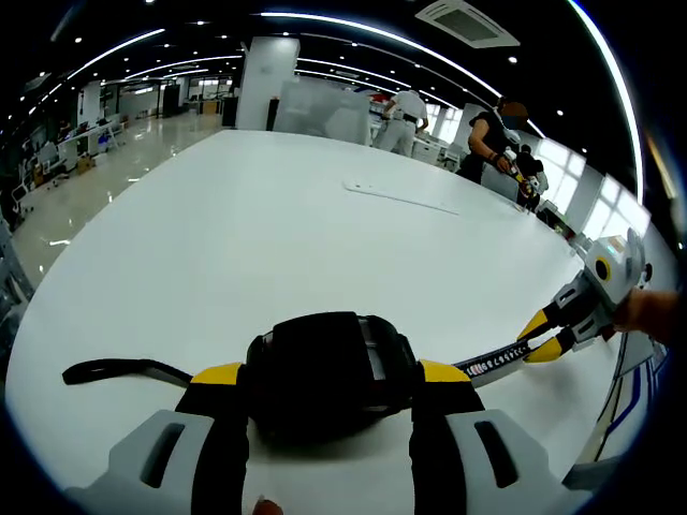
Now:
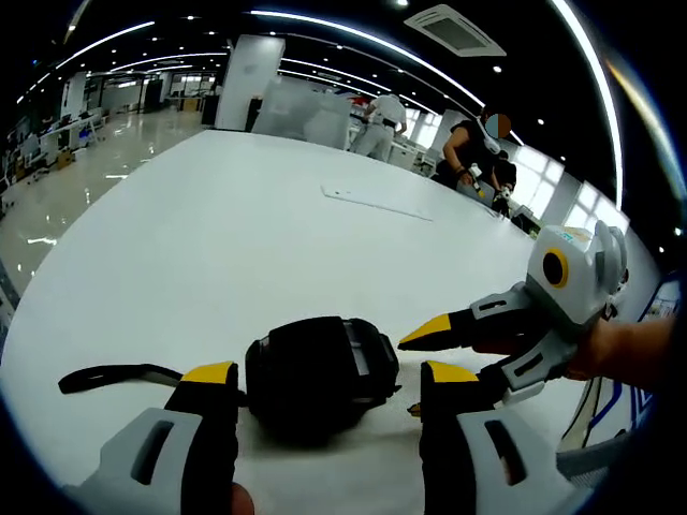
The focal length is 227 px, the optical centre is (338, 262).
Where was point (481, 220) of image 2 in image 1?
[506, 214]
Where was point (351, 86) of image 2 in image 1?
[370, 83]
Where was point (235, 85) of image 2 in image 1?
[253, 86]
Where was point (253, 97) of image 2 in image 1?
[272, 97]
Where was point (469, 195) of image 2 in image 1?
[493, 189]
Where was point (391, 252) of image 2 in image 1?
[415, 247]
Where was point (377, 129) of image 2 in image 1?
[398, 124]
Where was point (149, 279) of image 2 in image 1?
[163, 276]
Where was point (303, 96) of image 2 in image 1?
[321, 94]
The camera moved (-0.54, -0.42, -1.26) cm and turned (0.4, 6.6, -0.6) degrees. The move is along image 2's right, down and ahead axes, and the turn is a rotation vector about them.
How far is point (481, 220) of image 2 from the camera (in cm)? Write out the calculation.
Same point in image 1: (506, 214)
Lens distortion: too large to triangulate
Depth by eye: about 85.9 cm
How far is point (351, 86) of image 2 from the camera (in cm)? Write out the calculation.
Same point in image 1: (370, 83)
Lens distortion: too large to triangulate
Depth by eye: about 498.9 cm
